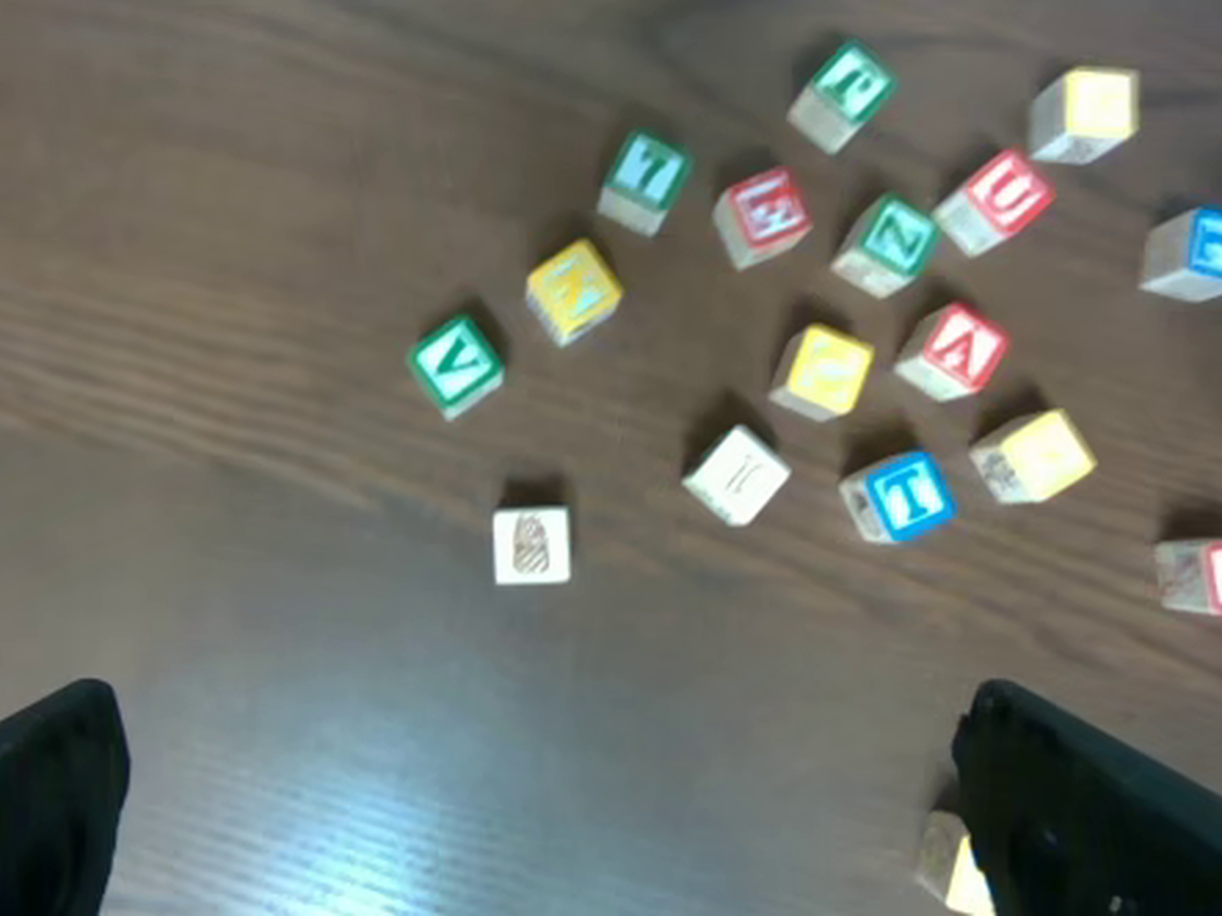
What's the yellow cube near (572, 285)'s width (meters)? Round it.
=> 0.04 m.
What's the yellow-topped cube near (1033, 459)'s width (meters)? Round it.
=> 0.04 m.
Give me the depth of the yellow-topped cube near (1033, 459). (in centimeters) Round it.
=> 38 cm.
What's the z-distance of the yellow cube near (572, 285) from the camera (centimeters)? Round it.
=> 38 cm.
